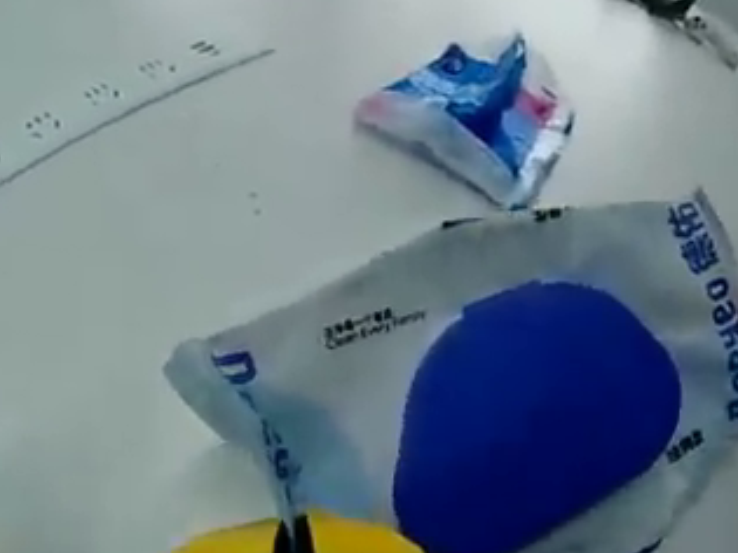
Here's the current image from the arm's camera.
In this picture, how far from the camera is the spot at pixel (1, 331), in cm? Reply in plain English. About 15.6 centimetres.
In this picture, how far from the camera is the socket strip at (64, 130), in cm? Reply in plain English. About 23.6 centimetres.
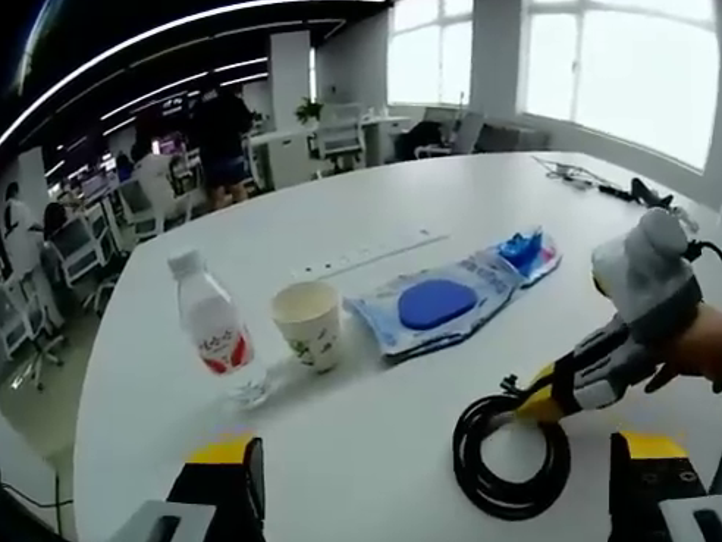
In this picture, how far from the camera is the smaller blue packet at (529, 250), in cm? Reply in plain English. About 45.3 centimetres.
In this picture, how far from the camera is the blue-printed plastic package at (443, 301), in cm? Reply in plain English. About 38.3 centimetres.
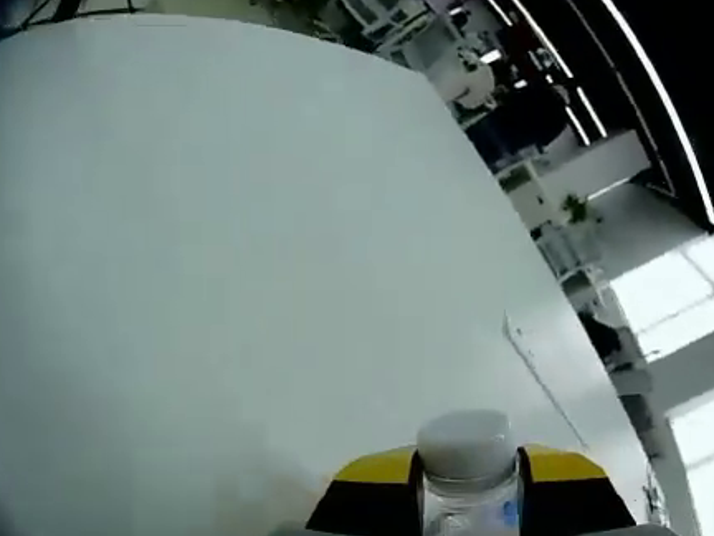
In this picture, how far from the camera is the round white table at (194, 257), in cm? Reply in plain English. About 15.5 centimetres.
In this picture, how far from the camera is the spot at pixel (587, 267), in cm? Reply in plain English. About 278.9 centimetres.
